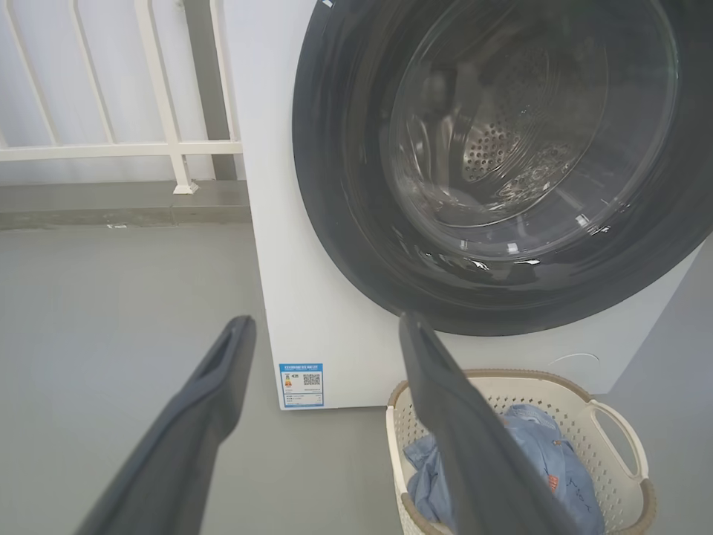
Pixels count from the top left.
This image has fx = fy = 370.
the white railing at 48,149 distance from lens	98 centimeters
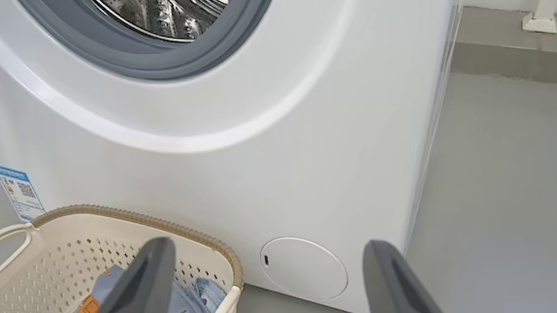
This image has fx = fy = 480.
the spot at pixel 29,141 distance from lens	59 centimeters
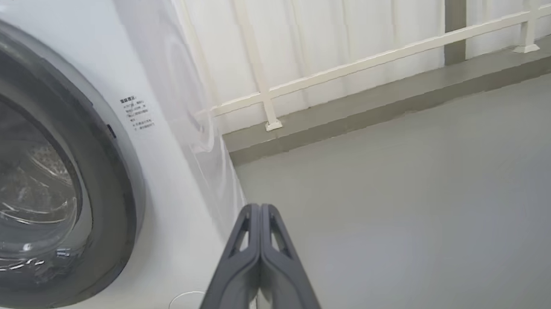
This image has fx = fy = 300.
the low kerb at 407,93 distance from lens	124 centimeters
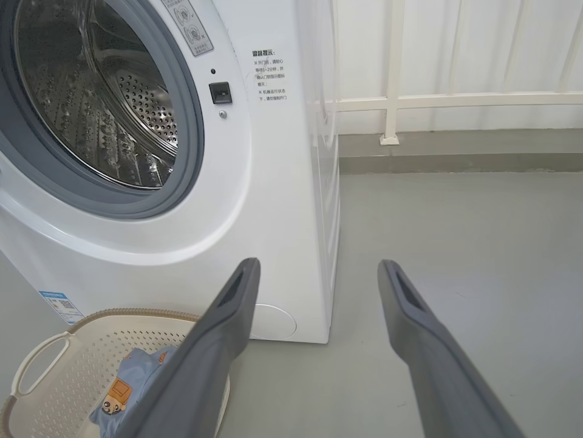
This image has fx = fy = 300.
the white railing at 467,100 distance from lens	101 centimeters
